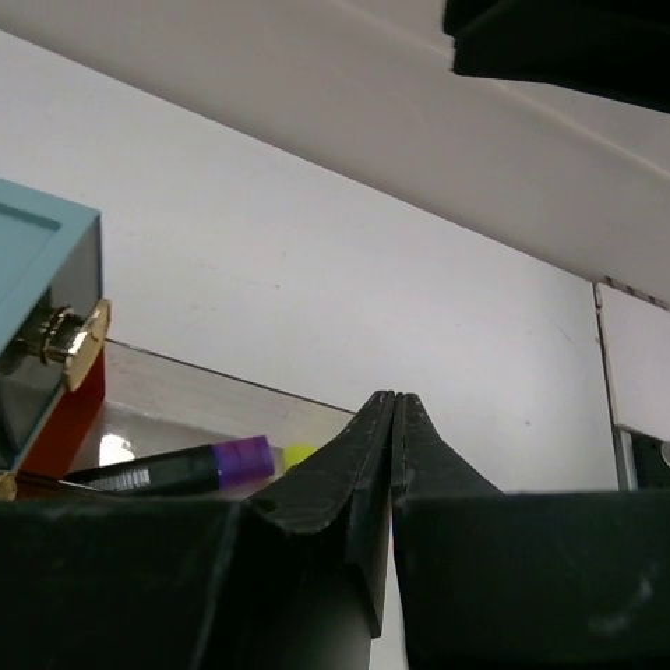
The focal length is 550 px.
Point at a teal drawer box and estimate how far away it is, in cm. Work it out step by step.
Location: (32, 243)
Opposite edges: (32, 190), (32, 443)
Apparent size = 443 - 190 = 253 px
True size ≈ 10.1 cm
Depth = focal length · true size / apparent size = 550 · 10.1 / 253 = 22.0 cm
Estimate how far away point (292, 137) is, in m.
0.541
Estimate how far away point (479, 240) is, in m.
0.572
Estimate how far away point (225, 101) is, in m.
0.524
